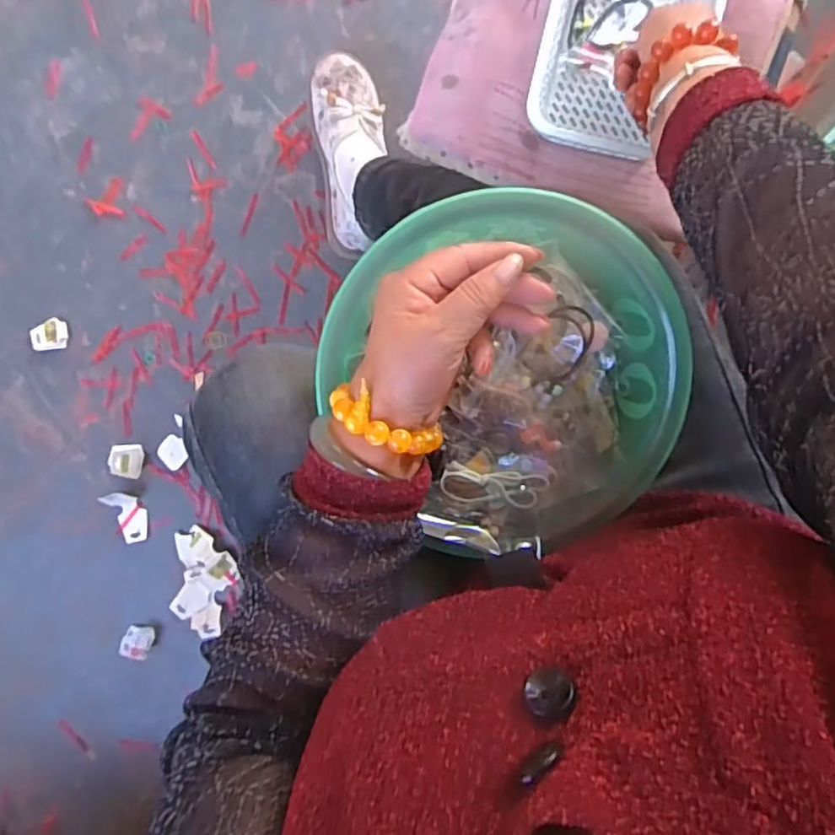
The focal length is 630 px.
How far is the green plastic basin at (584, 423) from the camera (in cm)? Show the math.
Edge pixels: (315, 372), (692, 372)
Actual size ≈ 25.0 cm
Size in pixels = 692 - 315 = 377 px
Distance from the camera = focal length × actual size / size in pixels = 630 × 25.0 / 377 = 41.8 cm
